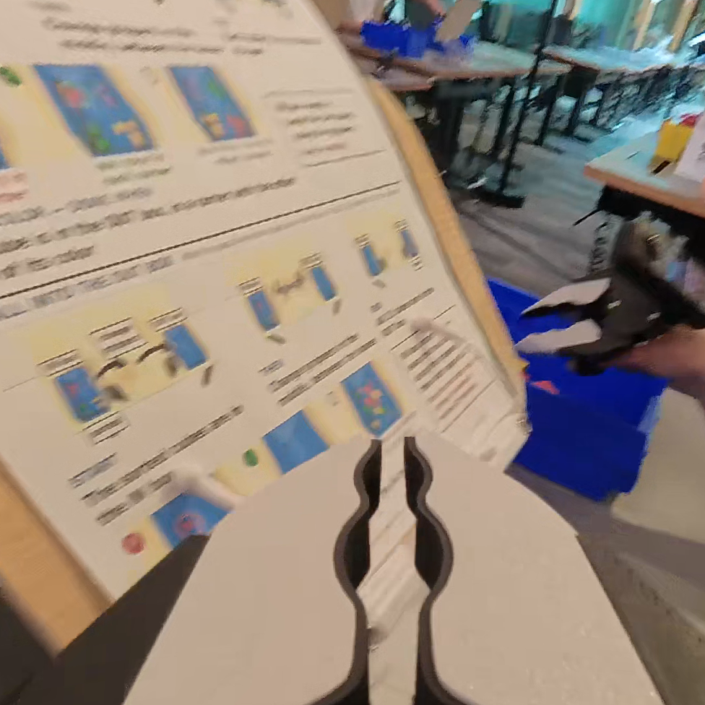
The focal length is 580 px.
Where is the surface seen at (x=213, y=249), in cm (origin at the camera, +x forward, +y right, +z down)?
(24.9, -5.3, -3.5)

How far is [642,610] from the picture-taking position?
71 mm

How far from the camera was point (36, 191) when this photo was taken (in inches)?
8.11

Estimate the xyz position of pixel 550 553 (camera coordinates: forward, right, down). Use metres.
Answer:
(0.083, 0.031, 0.031)

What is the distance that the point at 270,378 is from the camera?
245 millimetres

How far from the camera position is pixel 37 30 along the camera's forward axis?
0.774ft

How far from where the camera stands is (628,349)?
0.535 metres

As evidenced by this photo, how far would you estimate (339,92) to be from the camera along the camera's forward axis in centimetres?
35.9

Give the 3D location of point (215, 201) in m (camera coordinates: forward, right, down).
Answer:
(0.260, -0.053, -0.055)

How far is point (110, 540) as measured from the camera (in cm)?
17.5

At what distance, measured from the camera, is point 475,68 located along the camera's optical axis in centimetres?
359.2

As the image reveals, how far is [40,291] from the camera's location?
0.192 metres
